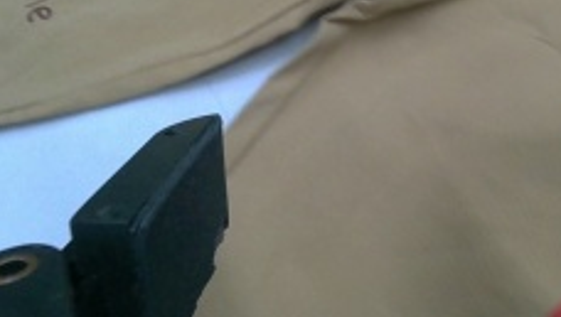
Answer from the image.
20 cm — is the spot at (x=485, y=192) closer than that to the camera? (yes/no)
Yes.
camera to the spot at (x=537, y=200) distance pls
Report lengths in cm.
Roughly 14.1 cm.
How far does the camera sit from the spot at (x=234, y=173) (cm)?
Roughly 17.1 cm.
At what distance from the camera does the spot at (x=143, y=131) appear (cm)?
Roughly 18.9 cm.
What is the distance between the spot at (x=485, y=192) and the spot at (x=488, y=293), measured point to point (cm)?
Roughly 2.8 cm.
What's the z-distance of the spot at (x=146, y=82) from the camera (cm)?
Roughly 19.8 cm.
